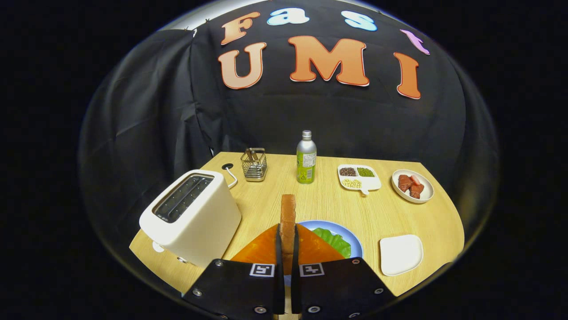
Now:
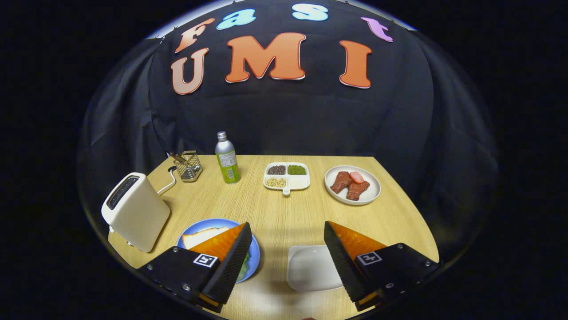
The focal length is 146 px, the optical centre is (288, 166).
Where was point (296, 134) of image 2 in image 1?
[358, 138]
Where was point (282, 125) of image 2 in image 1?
[346, 128]
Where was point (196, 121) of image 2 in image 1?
[252, 118]
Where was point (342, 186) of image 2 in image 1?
[407, 188]
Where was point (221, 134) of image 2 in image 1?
[306, 133]
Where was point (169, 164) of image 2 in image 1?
[222, 161]
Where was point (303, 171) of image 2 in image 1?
[371, 174]
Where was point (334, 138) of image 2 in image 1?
[390, 143]
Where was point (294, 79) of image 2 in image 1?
[360, 86]
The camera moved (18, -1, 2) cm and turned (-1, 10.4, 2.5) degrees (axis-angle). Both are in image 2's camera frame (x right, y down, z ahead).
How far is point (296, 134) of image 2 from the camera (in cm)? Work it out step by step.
Same point in image 1: (358, 138)
Lens distortion: too large to triangulate
Estimated depth ≈ 69.1 cm
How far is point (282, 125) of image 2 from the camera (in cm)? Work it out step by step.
Same point in image 1: (346, 128)
Lens distortion: too large to triangulate
Estimated depth ≈ 66.7 cm
